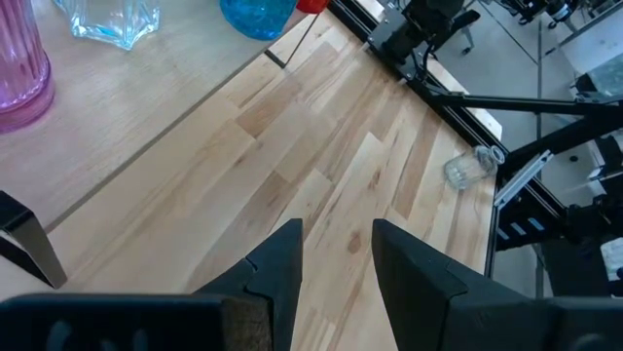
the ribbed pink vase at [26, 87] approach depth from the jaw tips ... 71 mm
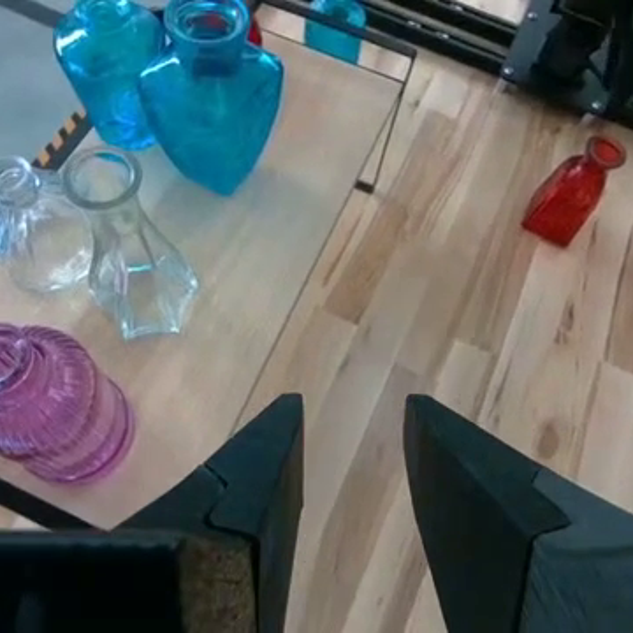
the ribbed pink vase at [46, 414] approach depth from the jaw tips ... 119 mm
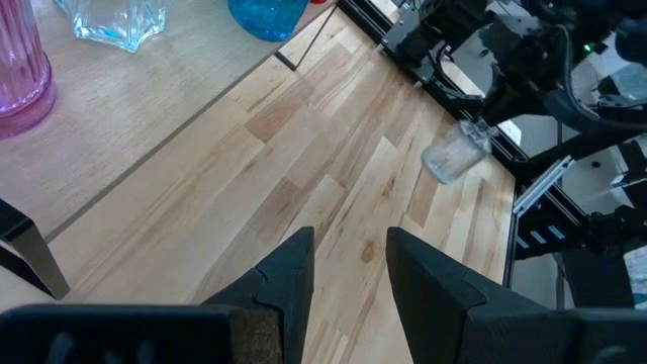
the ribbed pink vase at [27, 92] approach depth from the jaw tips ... 72 mm
